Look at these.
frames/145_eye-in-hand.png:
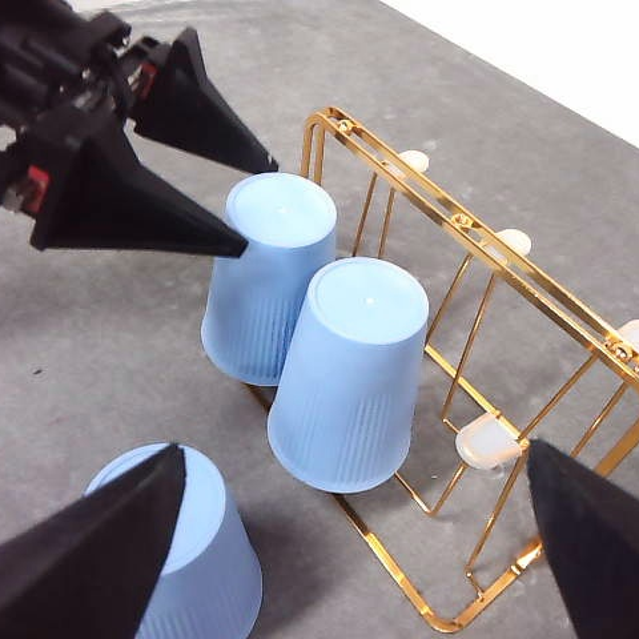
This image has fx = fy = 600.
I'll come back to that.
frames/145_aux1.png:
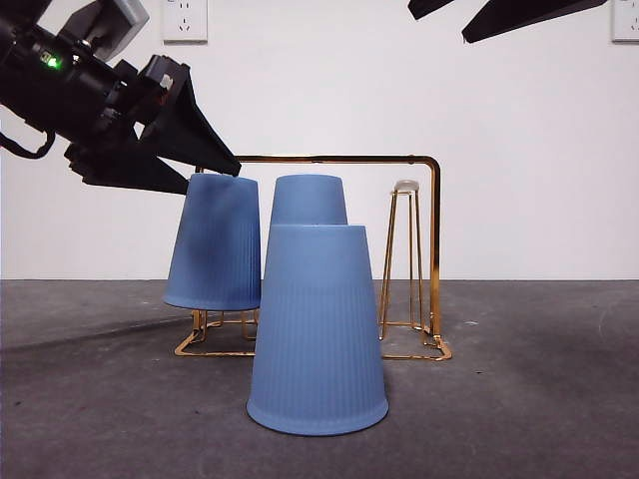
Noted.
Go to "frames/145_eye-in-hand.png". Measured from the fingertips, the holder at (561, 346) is 379 mm away.
